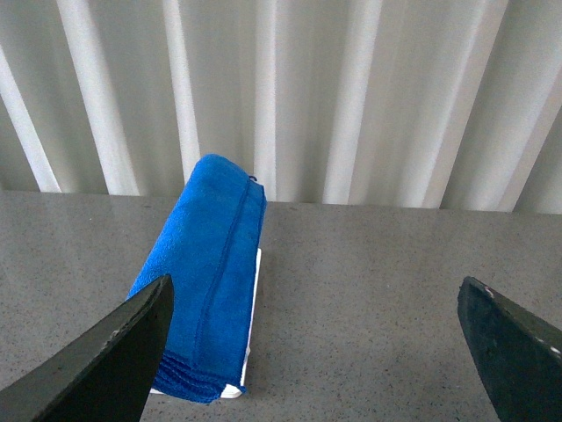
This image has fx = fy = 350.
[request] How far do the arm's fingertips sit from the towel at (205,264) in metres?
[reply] 0.239 m.
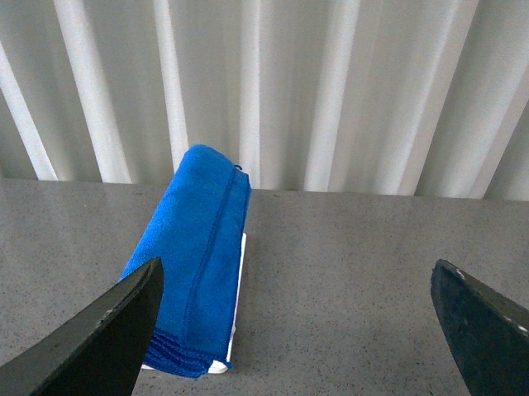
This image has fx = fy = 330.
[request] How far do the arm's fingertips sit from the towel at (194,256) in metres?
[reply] 0.233 m.
